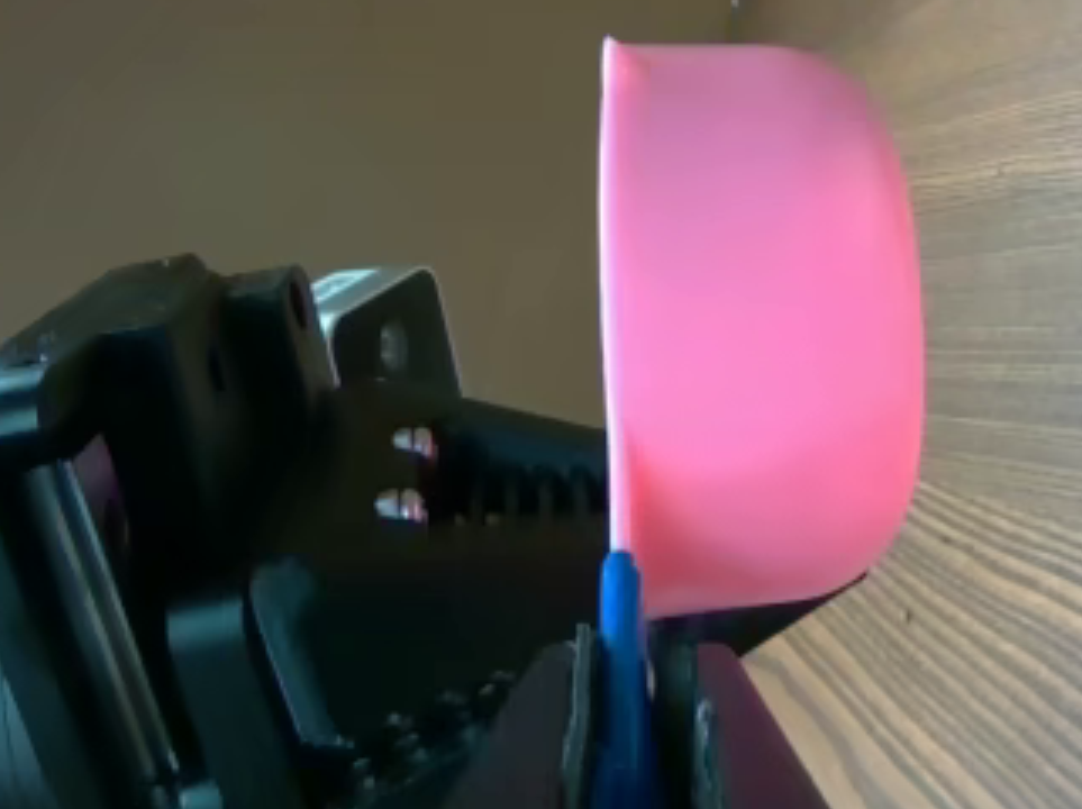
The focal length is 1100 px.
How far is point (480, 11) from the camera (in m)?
0.823
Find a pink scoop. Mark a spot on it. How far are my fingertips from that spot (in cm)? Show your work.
Where the fingertips would meet: at (637, 697), depth ≈ 9.5 cm
Pink scoop: at (760, 267), depth ≈ 10.5 cm
Ahead = object depth − fingertip depth = 10.5 − 9.5 = 1.0 cm
Right of the fingertips ≈ 1.2 cm
Down from the fingertips ≈ -3.7 cm
Straight-line distance = √(ahead² + right² + down²) = √(1.0² + 1.2² + (-3.7)²) = 4.0 cm
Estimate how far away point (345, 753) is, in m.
0.122
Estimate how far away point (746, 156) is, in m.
0.110
